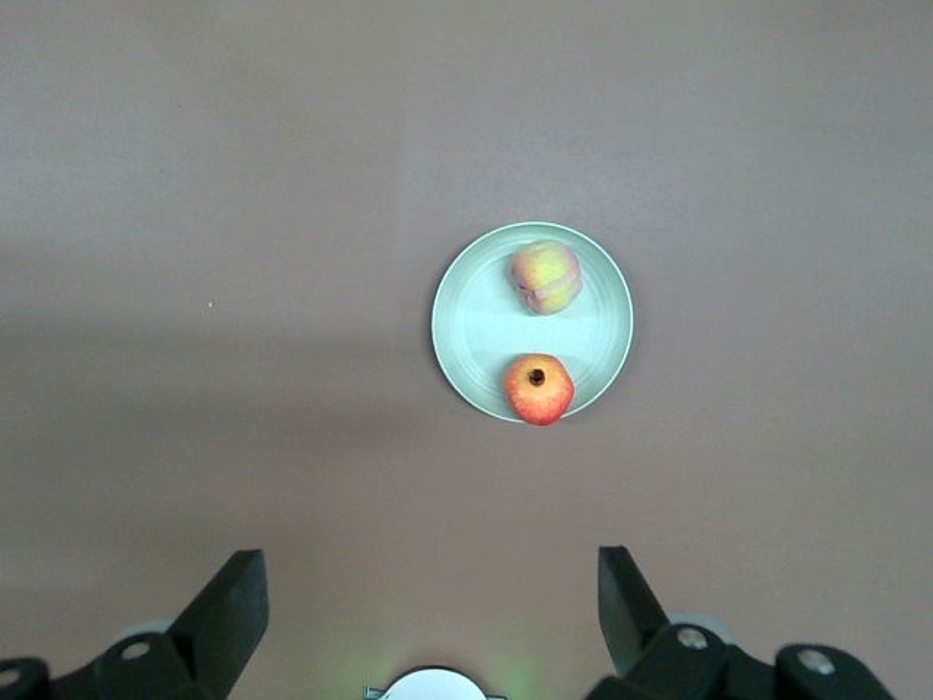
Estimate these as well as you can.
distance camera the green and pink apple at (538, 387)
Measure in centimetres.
~59.2 centimetres
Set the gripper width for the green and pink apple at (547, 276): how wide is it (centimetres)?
~6.6 centimetres
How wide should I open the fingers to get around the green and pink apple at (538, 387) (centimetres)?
~6.8 centimetres
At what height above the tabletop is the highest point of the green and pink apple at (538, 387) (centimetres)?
~7.5 centimetres
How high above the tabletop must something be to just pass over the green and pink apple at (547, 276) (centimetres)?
~6.9 centimetres
